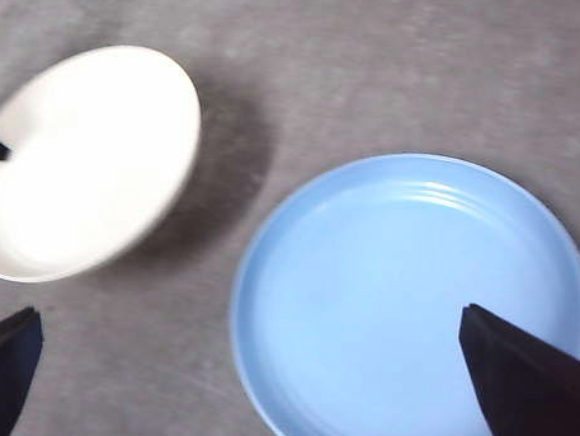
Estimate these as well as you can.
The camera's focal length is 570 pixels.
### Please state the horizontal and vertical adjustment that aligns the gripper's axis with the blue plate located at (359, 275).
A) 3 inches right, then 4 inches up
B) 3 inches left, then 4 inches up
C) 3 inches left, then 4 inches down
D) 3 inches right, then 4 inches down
D

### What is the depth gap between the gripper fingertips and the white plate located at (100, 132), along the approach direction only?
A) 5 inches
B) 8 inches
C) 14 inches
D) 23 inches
C

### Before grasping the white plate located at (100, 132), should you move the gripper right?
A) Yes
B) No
B

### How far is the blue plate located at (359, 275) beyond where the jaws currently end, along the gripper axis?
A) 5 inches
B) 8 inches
B

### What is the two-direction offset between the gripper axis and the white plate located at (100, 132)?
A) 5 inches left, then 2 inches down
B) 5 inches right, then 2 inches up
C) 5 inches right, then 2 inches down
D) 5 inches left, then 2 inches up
A

